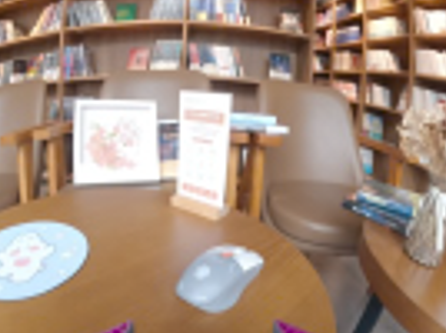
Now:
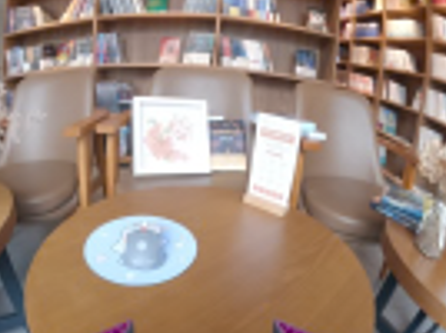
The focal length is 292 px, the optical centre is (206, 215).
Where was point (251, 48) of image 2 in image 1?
[220, 54]
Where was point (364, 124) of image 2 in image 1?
[340, 121]
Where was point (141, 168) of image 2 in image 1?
[82, 176]
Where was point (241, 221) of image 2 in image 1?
[161, 227]
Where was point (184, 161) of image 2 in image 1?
[130, 168]
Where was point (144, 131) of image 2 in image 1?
[86, 137]
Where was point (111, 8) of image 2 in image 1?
[78, 20]
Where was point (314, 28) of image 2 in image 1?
[288, 29]
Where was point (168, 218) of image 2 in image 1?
[69, 224]
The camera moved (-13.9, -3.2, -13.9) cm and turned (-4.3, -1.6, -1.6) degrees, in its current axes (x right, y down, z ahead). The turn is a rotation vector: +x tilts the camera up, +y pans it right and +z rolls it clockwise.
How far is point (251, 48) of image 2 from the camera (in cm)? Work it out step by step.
Match in image 1: (220, 54)
Lens distortion: too large to triangulate
Depth by eye: about 178.2 cm
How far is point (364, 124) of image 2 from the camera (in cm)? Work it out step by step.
Match in image 1: (340, 121)
Lens distortion: too large to triangulate
Depth by eye: about 121.1 cm
